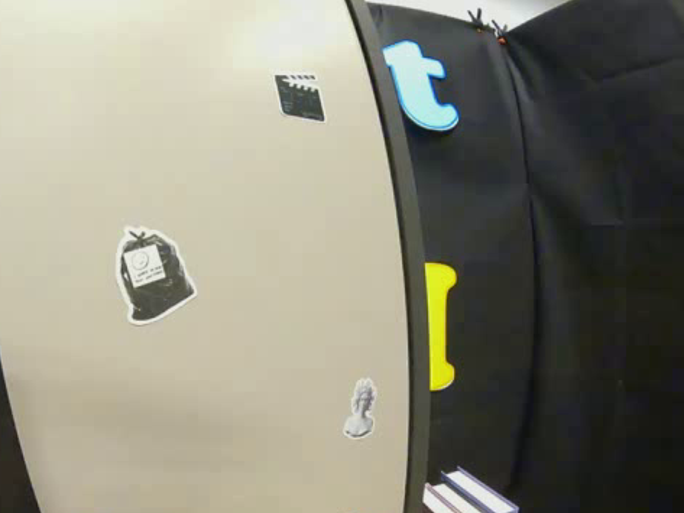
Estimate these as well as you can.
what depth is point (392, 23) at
104.5 cm
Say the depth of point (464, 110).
106.7 cm
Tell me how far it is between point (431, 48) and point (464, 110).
20.0 cm
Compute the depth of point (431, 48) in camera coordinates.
106.7 cm
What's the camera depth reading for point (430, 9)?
110.2 cm
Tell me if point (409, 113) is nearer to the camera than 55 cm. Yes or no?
no
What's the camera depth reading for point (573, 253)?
100.0 cm
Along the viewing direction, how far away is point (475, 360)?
103.1 cm
